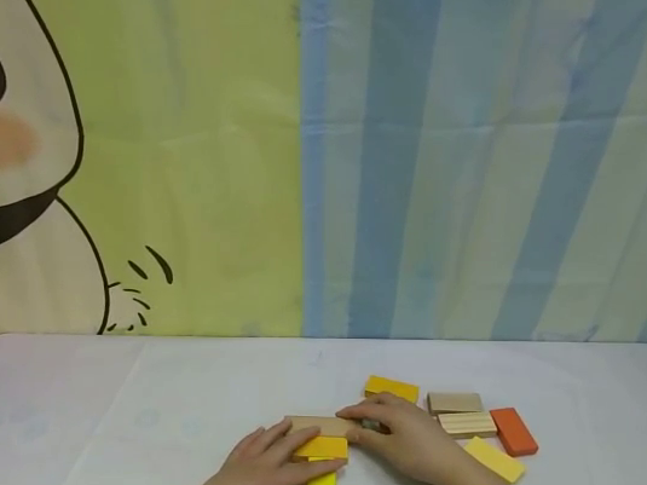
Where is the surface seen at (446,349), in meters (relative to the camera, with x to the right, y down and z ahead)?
(0.163, 0.160, 0.761)

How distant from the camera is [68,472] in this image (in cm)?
56.1

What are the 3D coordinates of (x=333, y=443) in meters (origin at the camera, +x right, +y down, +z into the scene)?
(0.012, 0.243, 0.594)

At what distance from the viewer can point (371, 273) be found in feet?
2.254

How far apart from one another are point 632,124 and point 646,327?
0.312m

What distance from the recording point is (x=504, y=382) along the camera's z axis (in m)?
0.695

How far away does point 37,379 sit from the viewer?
2.188 ft

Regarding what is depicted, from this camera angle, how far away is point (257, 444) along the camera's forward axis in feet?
1.891

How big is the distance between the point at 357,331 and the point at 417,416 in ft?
0.604

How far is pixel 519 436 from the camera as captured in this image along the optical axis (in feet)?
2.030

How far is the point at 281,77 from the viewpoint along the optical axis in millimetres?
553

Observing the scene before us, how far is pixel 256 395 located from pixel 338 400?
0.325 ft

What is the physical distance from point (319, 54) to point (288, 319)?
0.363 m

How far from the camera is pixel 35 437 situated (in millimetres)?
601

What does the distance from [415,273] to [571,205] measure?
0.181 m

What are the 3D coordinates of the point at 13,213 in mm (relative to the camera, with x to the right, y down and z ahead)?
(-363, -38, 643)

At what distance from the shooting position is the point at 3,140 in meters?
0.589
